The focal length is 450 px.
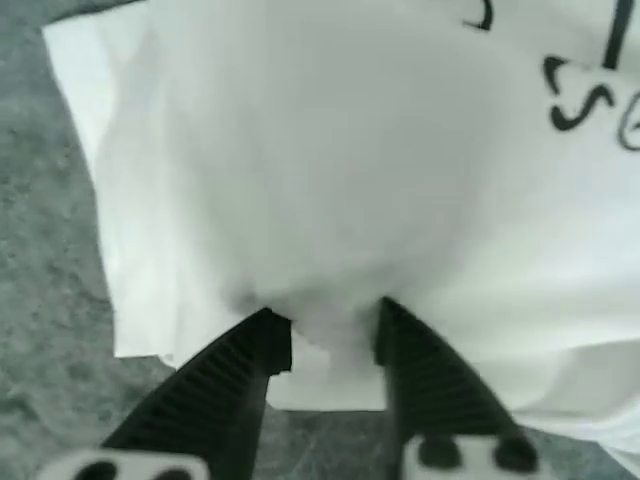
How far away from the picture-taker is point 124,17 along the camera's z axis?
11.8 centimetres

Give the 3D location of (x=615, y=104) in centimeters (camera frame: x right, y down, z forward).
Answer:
(8.6, -4.0, 13.1)

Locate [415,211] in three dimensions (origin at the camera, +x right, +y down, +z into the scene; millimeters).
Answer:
(30, -10, 142)

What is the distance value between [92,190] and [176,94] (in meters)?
0.038

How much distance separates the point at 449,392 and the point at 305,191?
0.072 metres

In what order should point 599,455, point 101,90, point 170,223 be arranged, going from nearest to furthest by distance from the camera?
point 101,90 < point 170,223 < point 599,455

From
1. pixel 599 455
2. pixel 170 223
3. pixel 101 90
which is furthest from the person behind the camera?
pixel 599 455

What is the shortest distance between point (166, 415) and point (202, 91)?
3.47 inches

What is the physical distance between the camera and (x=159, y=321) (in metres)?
0.153

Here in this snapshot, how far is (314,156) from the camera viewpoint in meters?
0.137

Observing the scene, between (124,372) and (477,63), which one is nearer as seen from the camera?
(477,63)

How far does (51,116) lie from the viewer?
0.126 meters

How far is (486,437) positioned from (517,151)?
8.6 centimetres

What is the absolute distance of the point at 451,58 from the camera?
129mm

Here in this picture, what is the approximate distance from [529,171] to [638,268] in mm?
46

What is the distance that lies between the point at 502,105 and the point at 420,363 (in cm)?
7.8

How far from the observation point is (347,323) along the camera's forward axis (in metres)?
0.153

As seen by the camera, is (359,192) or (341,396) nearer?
(359,192)

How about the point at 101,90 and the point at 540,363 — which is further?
the point at 540,363

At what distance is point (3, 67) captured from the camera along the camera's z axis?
0.122m

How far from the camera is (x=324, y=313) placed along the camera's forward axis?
0.152m

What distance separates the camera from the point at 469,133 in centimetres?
13.5

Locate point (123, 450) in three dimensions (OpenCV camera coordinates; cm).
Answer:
(-3.7, 3.9, 8.6)
